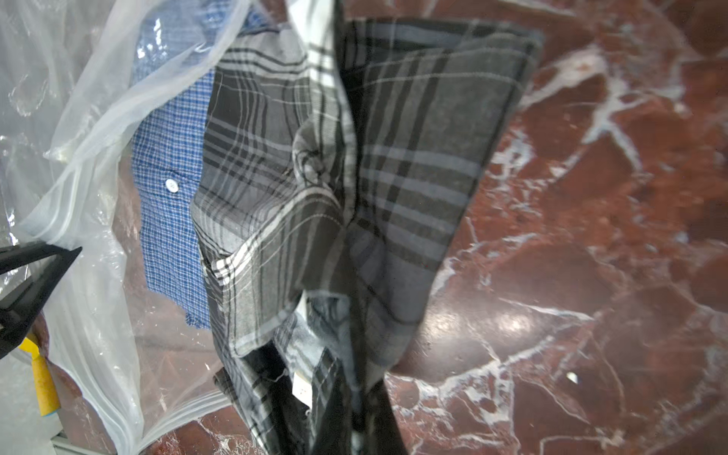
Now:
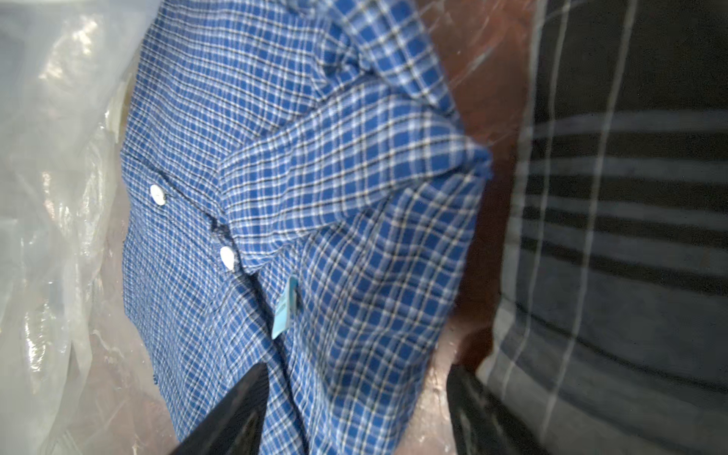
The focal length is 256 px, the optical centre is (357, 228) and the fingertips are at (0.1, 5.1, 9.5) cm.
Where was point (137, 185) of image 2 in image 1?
[152, 184]
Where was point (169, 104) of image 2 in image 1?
[169, 126]
